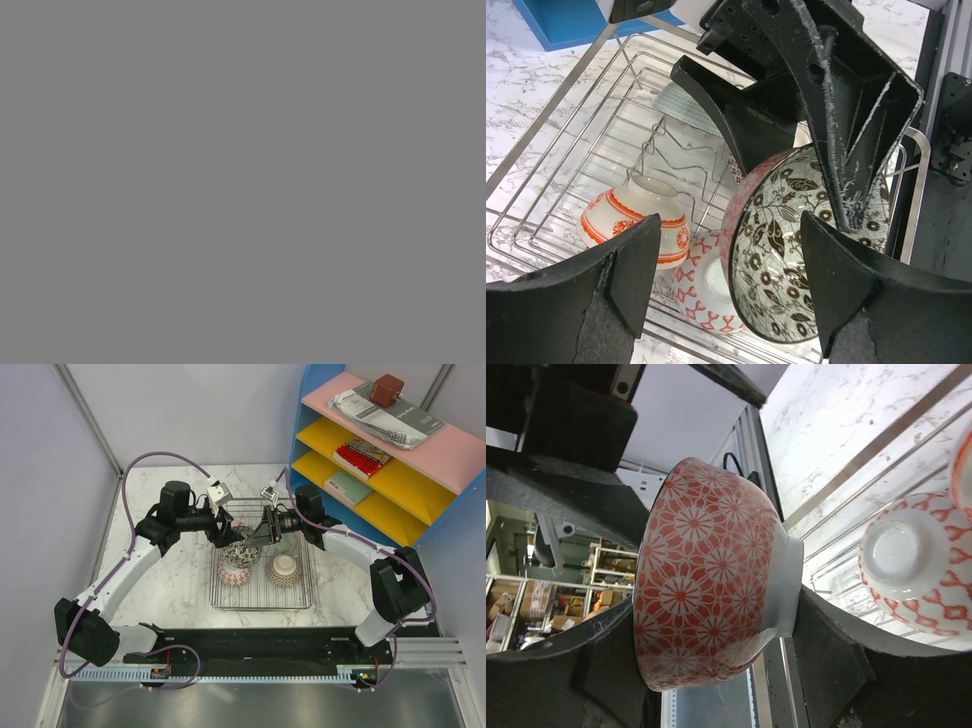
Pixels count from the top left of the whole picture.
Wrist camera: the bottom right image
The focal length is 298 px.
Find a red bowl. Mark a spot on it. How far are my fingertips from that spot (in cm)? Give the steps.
Where the fingertips would meet: pixel (723, 588), depth ≈ 14.9 cm
Red bowl: pixel (706, 591), depth ≈ 10.3 cm
Ahead = object depth - fingertip depth = 10.3 - 14.9 = -4.6 cm
Right of the fingertips ≈ -0.5 cm
Down from the fingertips ≈ -0.5 cm
Distance = sqrt(ahead^2 + right^2 + down^2) = sqrt((-4.6)^2 + (-0.5)^2 + (-0.5)^2) = 4.7 cm
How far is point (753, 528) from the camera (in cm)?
11.6
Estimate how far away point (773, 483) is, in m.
0.55
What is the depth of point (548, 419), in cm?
14.2
